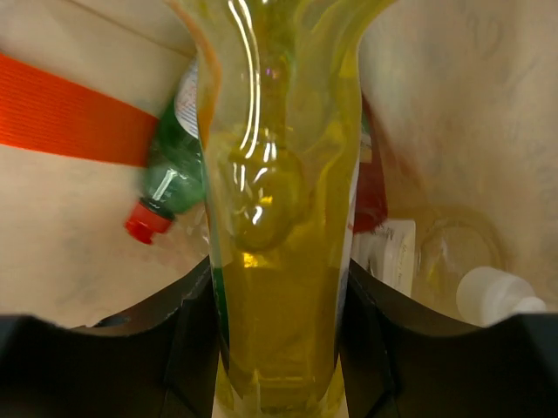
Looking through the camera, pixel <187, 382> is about nine centimetres away.
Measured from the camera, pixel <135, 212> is twenty-four centimetres away.
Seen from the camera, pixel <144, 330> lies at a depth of six centimetres.
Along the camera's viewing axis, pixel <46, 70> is sixteen centimetres out.
